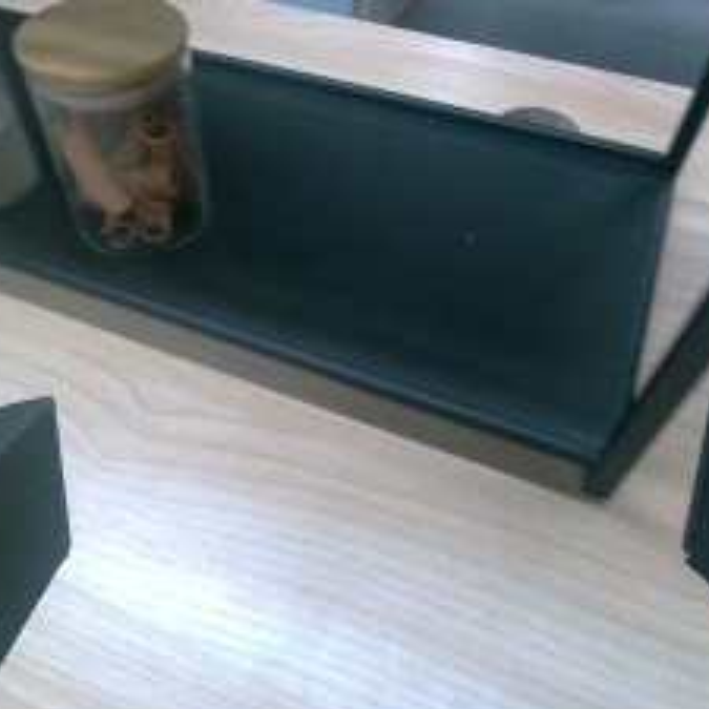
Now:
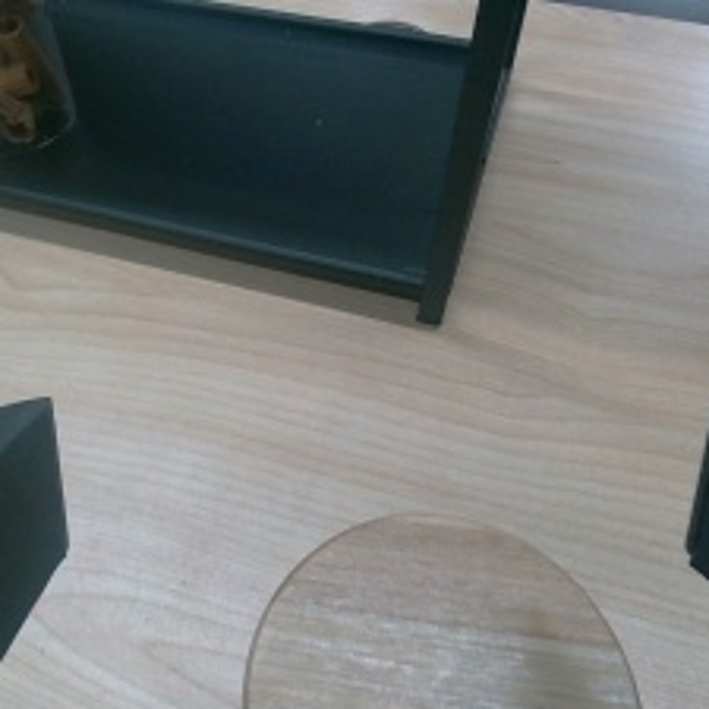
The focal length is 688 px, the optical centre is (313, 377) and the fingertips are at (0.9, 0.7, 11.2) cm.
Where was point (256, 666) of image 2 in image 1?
out of view
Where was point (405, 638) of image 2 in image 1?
out of view
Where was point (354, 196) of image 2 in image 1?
[512, 334]
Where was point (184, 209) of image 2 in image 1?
[328, 336]
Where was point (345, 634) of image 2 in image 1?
out of view
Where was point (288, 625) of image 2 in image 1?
out of view
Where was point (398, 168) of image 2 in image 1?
[560, 301]
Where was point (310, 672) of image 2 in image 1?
out of view
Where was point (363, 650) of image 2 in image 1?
out of view
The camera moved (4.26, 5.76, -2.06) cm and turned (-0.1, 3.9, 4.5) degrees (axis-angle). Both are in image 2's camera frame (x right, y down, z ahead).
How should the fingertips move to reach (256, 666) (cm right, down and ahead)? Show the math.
Same point in image 1: out of view, so can't triangulate
Estimated depth: about 11.8 cm
Right of the camera = (x - centre x) * depth / focal length = (256 - 313) * 11.8 / 688 = -1.0 cm
Down from the camera = (y - centre y) * depth / focal length = (666 - 377) * 11.8 / 688 = 5.0 cm
Offset = (right, down, depth) - fingertips = (-1.0, 5.0, 11.8) - (0.9, 0.7, 11.2) = (-1.9, 4.3, 0.6) cm
Would closing now pinch that exact spot? no
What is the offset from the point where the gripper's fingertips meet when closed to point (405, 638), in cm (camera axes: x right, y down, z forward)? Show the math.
Same point in image 1: out of view, so can't triangulate
Estimated depth: about 12.1 cm
Right of the camera = (x - centre x) * depth / focal length = (405 - 313) * 12.1 / 688 = 1.6 cm
Down from the camera = (y - centre y) * depth / focal length = (638 - 377) * 12.1 / 688 = 4.6 cm
Offset = (right, down, depth) - fingertips = (1.6, 4.6, 12.1) - (0.9, 0.7, 11.2) = (0.7, 3.9, 0.9) cm
Would closing now pinch that exact spot? no
